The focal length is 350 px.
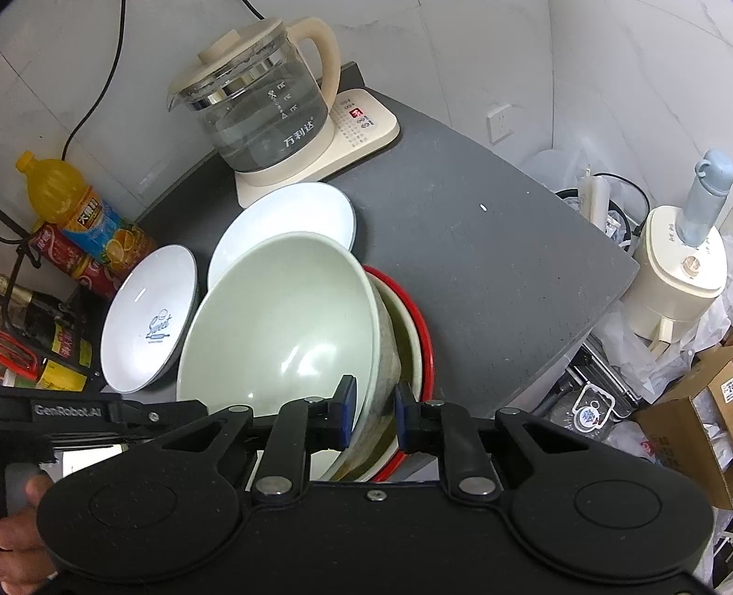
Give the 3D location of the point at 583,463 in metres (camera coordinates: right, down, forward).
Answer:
(0.045, 0.034, 0.054)

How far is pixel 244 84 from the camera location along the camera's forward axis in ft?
0.92

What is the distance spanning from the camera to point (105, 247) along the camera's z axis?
0.38m

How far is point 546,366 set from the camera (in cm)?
22.8

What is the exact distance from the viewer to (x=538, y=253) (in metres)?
0.27

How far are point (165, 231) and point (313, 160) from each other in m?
0.29

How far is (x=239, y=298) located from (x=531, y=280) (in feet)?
0.74

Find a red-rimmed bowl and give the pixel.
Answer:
(423, 338)

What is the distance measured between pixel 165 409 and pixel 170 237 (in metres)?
0.42

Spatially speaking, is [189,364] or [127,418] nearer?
[127,418]

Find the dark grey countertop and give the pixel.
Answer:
(483, 255)

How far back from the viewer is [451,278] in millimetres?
290

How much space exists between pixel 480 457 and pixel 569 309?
0.23 metres

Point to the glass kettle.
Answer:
(260,111)

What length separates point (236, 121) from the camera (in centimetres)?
31.0

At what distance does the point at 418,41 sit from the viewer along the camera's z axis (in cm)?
49.8

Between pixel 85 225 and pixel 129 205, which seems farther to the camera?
pixel 129 205

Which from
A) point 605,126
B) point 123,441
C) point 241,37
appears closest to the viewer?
point 123,441

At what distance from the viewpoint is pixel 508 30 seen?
21.80 inches

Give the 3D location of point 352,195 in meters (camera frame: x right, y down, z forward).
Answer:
(-0.017, -0.116, 0.379)
